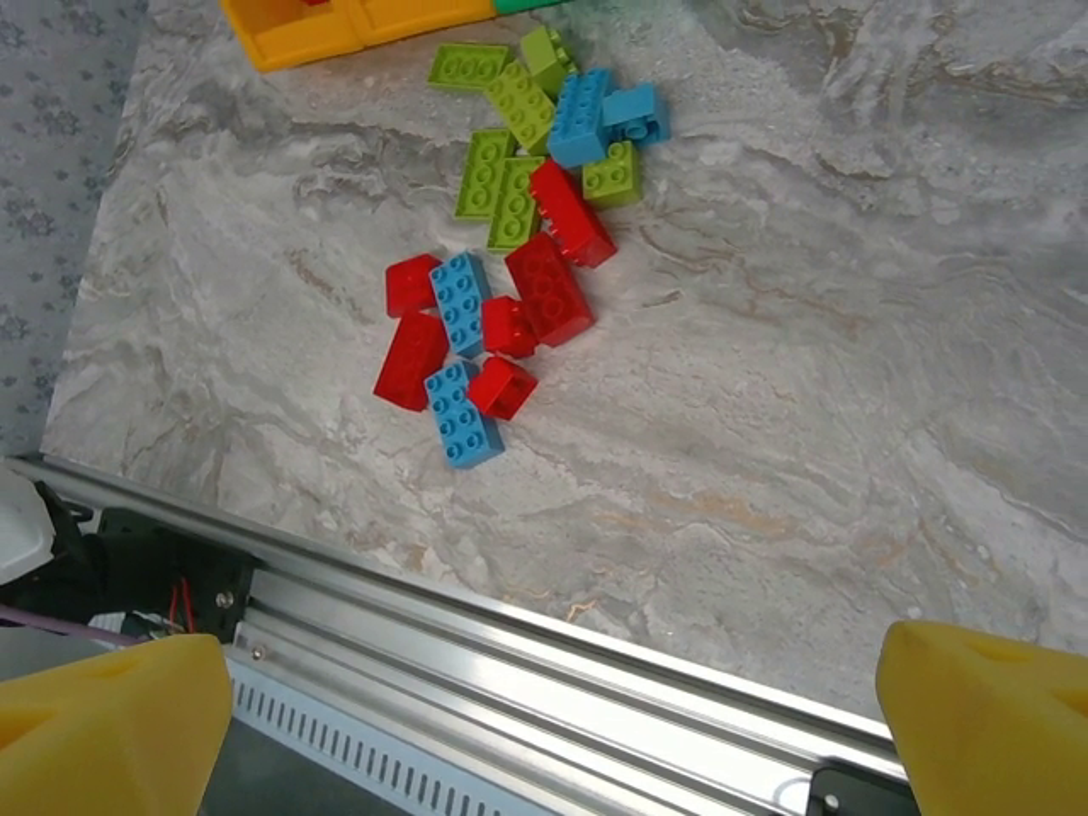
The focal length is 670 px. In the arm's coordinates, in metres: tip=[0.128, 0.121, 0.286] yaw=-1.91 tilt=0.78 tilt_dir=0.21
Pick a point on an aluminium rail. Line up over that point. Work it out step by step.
Aluminium rail: pixel (510, 646)
Spot straight below the gripper: (806, 574)
Gap right in the image: about -0.174 m
Gap up in the image: about -0.044 m
Image right, in the arm's axes = (cos(yaw), sin(yaw)) = (cos(-1.91), sin(-1.91)) = (-0.333, -0.943)
Image up, in the arm's axes = (-sin(yaw), cos(yaw)) = (0.943, -0.333)
Move = gap right * image right + gap up * image up = -0.174 * (-0.333, -0.943) + (-0.044) * (0.943, -0.333) = (0.016, 0.179) m
New position = tip + move = (0.128, 0.121) + (0.016, 0.179) = (0.144, 0.300) m
Length of the move = sqrt(0.016^2 + 0.179^2) = 0.180 m
Lined up before the move (within 0.02 m)? 0.180 >= 0.02, so no
